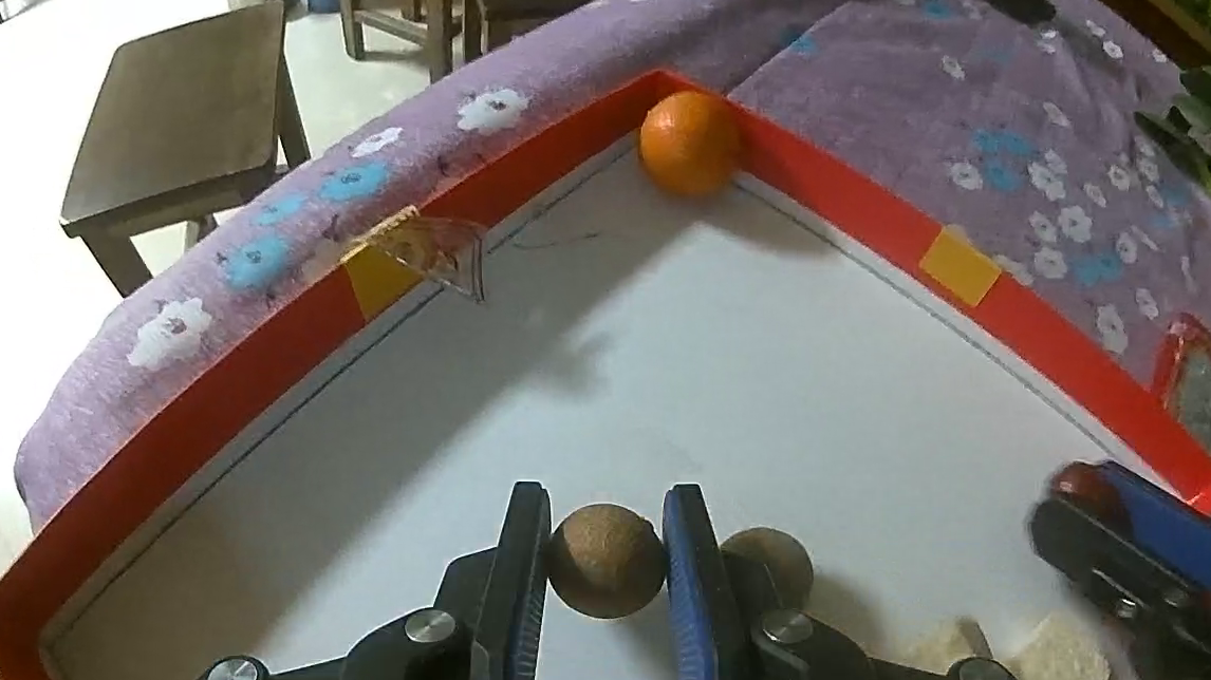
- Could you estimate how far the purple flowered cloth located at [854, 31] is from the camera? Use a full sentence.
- In camera coordinates, the purple flowered cloth located at [854, 31] has a depth of 0.307 metres.
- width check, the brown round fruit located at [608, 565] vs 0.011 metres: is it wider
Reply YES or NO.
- YES
